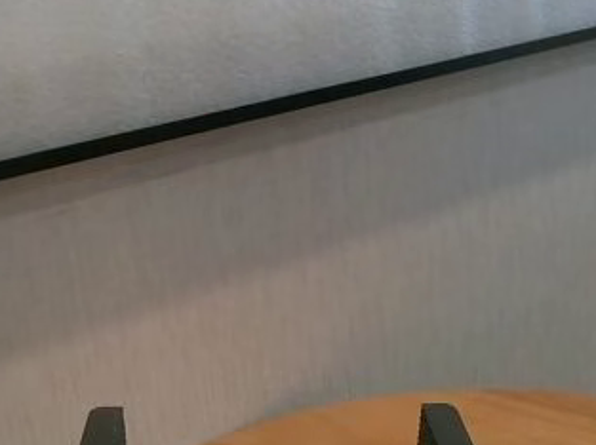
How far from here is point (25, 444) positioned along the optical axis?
1.571ft

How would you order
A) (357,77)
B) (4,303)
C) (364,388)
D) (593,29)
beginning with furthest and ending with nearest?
(593,29)
(364,388)
(357,77)
(4,303)

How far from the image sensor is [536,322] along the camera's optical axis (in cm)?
79.2

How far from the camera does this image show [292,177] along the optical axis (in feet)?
1.876

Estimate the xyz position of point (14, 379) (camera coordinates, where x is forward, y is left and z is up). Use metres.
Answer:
(0.467, 0.183, -0.102)

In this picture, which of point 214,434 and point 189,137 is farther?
point 214,434

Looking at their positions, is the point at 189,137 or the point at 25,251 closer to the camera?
the point at 25,251

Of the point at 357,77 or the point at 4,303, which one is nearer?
the point at 4,303

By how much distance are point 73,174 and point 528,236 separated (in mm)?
470

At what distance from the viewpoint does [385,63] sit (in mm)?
580

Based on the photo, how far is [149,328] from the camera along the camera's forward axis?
520 mm

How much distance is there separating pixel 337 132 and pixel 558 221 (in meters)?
0.308

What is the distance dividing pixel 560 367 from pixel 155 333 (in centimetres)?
49.9

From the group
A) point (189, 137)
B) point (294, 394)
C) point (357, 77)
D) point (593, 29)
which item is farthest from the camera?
point (593, 29)

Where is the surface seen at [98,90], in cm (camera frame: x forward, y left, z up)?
(44.7, 12.2, 8.1)

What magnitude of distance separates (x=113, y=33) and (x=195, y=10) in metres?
0.059

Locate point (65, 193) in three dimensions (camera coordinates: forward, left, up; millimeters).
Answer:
(466, 149, 19)

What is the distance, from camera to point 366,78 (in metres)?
0.567

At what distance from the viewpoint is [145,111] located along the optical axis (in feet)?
1.538

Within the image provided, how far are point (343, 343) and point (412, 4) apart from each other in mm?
278

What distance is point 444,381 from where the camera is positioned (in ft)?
2.364

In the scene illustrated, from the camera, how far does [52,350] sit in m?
0.479

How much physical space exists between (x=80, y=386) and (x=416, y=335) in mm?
316
